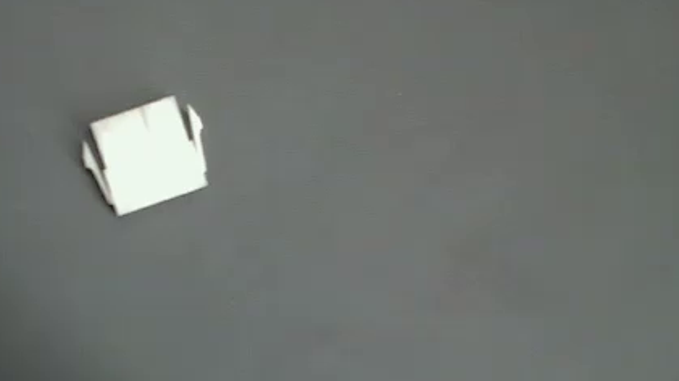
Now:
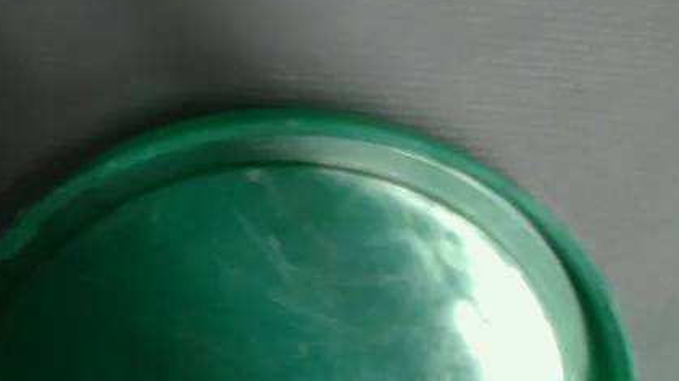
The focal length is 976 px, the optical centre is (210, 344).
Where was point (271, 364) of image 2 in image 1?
out of view
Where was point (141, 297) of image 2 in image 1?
out of view
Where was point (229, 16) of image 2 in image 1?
out of view
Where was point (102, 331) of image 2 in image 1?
out of view
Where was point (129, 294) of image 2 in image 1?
out of view
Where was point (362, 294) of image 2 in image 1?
out of view
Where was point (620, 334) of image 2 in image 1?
out of view
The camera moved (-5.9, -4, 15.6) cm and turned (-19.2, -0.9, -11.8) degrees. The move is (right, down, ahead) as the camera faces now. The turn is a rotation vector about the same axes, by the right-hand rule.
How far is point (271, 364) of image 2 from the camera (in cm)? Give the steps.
In image 1: out of view, so can't triangulate
Depth by eye ≈ 12.4 cm
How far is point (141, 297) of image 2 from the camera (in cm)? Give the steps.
In image 1: out of view, so can't triangulate
Depth by eye ≈ 11.9 cm
